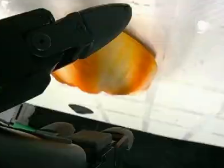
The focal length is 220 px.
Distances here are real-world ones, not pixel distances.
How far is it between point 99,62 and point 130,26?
0.039 m

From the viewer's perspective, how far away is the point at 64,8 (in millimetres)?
176

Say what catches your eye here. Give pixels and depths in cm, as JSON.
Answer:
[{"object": "bread", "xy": [114, 67], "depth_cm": 16.9}]

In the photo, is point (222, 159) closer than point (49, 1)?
No

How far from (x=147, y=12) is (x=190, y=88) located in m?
0.127

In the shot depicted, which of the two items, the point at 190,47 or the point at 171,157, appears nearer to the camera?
the point at 190,47

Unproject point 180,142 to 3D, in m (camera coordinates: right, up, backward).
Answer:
(0.249, -0.214, -0.801)

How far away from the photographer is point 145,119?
0.432m

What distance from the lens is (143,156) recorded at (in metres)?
0.786

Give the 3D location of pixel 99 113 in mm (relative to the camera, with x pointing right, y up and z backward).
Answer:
(-30, -68, -497)

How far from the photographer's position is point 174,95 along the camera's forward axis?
282mm

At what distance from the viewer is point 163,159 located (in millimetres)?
777

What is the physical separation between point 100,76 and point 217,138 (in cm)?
33.3

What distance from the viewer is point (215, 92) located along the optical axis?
0.244m

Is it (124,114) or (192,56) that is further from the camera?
(124,114)

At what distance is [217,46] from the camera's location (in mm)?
172

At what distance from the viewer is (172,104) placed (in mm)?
311
